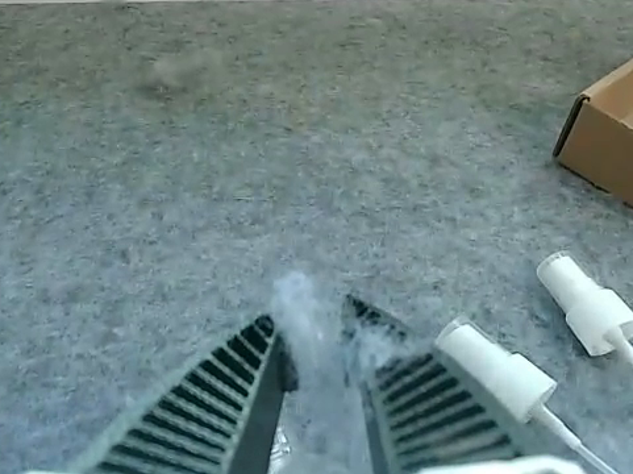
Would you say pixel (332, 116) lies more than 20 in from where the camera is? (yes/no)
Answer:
No
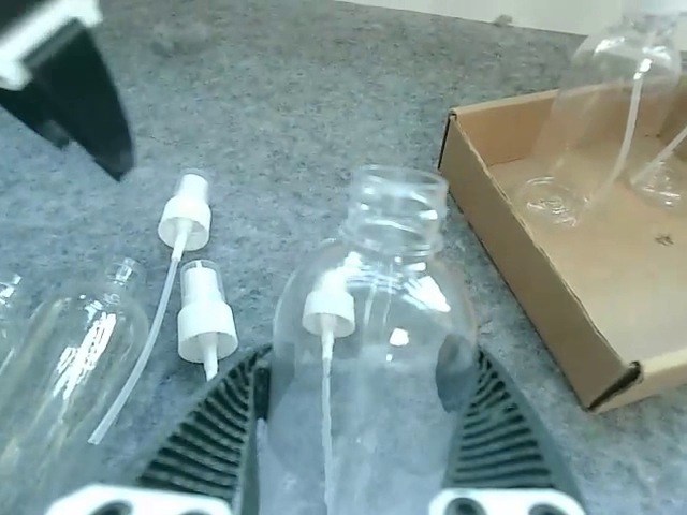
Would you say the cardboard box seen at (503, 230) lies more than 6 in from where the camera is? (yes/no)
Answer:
Yes
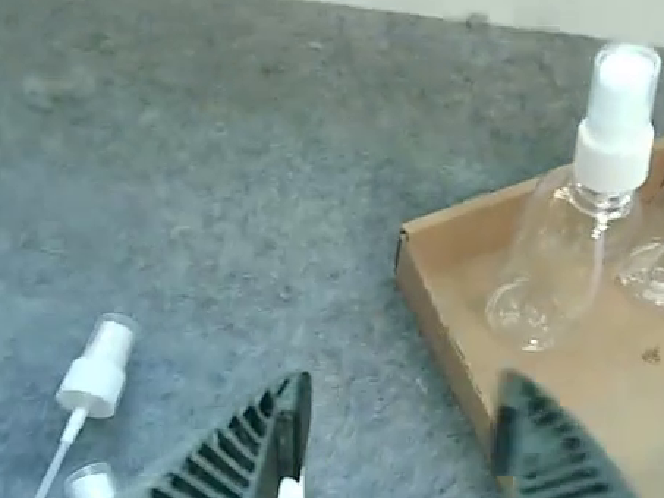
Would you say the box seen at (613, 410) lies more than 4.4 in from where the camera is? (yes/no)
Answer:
Yes
